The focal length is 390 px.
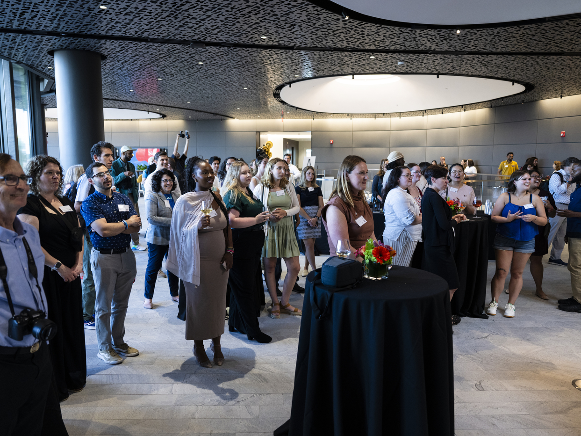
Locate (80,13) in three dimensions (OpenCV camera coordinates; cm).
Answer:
(-279, -271, 507)

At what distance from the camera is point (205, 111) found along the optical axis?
16.4 m

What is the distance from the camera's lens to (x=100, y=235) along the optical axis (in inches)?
108

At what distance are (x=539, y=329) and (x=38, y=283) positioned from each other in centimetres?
438

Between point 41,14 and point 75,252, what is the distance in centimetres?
423

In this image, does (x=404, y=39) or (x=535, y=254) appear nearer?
(x=535, y=254)

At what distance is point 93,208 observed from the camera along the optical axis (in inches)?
108

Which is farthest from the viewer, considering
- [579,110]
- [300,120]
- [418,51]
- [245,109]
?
[300,120]

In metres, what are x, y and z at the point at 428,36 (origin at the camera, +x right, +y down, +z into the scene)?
(2.22, -2.92, 6.28)

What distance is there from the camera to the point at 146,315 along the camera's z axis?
13.7 ft

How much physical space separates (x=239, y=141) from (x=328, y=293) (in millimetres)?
18538

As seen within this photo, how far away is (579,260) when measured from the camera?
4507 mm

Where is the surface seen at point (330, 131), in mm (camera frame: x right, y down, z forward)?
(1929, -4193, 18805)

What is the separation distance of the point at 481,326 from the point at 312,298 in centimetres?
283

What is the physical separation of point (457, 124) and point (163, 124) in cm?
1389

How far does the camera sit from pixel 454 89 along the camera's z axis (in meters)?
12.1

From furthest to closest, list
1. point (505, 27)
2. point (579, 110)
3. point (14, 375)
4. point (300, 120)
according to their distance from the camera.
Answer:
1. point (300, 120)
2. point (579, 110)
3. point (505, 27)
4. point (14, 375)

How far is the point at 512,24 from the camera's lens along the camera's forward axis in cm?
571

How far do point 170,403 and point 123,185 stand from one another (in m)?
4.11

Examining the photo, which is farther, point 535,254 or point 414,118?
point 414,118

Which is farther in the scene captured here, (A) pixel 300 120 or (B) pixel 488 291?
(A) pixel 300 120

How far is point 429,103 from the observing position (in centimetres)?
1387

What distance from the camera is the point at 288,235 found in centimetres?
407
